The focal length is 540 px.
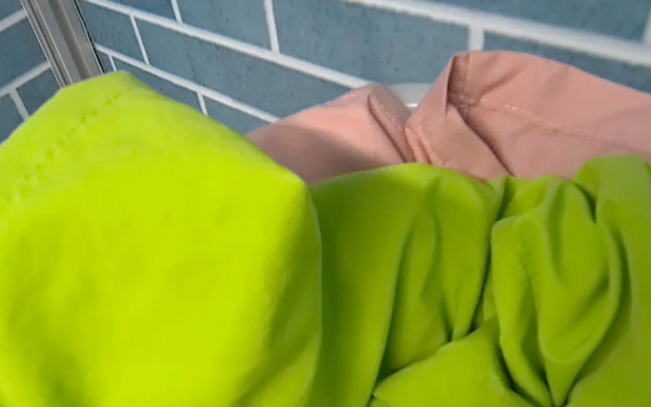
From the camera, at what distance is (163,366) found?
112mm

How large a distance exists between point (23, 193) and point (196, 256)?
0.123 ft

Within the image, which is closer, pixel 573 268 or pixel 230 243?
pixel 230 243

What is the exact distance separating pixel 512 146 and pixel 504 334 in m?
0.080

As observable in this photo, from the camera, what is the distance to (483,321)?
159 millimetres

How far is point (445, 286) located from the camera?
0.531ft

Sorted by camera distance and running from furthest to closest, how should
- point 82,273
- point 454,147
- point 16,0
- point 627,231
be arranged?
point 16,0
point 454,147
point 627,231
point 82,273

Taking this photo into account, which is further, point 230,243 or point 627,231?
point 627,231

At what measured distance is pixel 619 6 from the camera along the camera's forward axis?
0.203 m

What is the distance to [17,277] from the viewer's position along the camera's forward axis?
0.105 metres

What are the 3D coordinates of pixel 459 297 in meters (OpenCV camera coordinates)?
(0.038, 0.026, 0.161)

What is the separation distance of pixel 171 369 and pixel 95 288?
0.075ft

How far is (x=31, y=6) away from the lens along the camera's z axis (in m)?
0.446

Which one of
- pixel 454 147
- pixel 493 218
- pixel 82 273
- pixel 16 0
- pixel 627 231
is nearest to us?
pixel 82 273

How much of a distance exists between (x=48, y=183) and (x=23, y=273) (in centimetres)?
1.8

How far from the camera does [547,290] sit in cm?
15.8

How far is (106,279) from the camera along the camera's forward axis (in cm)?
10.8

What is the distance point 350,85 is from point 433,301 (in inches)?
6.79

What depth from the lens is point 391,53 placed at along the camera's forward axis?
0.915 ft

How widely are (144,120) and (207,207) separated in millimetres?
22

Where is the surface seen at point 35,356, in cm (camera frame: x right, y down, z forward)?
(-6.2, 3.0, 10.7)

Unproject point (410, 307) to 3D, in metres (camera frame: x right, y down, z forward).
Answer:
(0.024, 0.028, 0.156)

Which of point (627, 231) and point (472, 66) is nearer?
point (627, 231)
